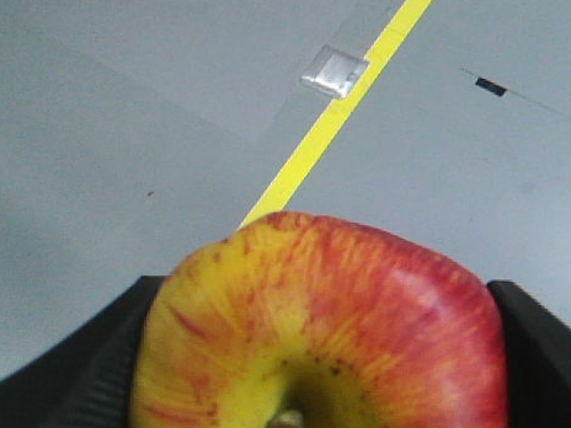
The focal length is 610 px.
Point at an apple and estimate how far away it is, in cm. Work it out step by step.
Location: (319, 349)
Opposite edges: (139, 348), (503, 348)
Size in pixels = 503 - 139 = 364 px
Physical size ≈ 6.0 cm
Depth = focal length * physical size / size in pixels = 610 * 6.0 / 364 = 10.1 cm
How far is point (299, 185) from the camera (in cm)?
126.7
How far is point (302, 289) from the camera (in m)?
0.10
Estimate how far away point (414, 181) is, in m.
1.23
